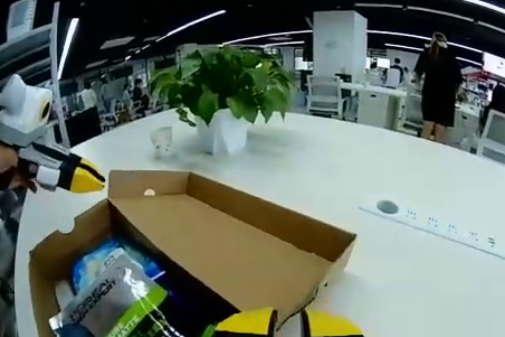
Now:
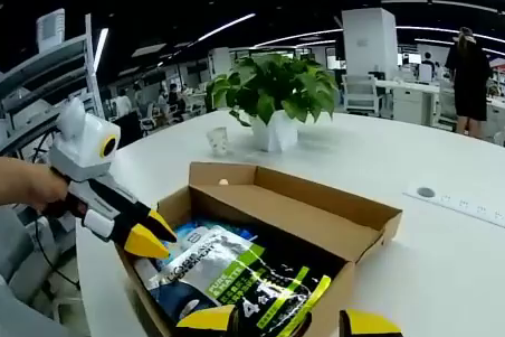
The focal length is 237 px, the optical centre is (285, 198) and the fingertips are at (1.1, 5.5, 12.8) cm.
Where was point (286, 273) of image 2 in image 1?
[187, 333]
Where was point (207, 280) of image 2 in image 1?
[104, 327]
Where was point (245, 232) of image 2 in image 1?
[152, 265]
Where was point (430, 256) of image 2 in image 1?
[390, 291]
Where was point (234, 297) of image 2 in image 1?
out of view
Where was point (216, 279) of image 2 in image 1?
[113, 328]
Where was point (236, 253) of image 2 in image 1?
[136, 295]
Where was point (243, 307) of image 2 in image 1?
out of view
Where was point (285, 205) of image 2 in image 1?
[213, 226]
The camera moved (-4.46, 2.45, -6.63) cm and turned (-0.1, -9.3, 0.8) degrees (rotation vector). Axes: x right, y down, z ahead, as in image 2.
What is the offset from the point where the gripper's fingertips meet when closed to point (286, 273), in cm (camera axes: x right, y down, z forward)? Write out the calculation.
Match in image 1: (187, 333)
Lens distortion: too large to triangulate
Depth ≈ 21.2 cm
Right of the camera ≈ 0.1 cm
Down from the camera ≈ 7.0 cm
From the fingertips = (right, down, depth) - fingertips = (0.1, 7.0, 21.2) - (1.1, 5.5, 12.8) = (-1.0, 1.5, 8.4) cm
Between the fingers? no
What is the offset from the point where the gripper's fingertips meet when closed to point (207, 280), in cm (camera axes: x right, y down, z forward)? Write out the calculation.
Match in image 1: (104, 327)
Lens distortion: too large to triangulate
Depth ≈ 21.4 cm
Right of the camera ≈ -7.7 cm
Down from the camera ≈ 8.1 cm
From the fingertips = (right, down, depth) - fingertips = (-7.7, 8.1, 21.4) - (1.1, 5.5, 12.8) = (-8.8, 2.6, 8.6) cm
Between the fingers? no
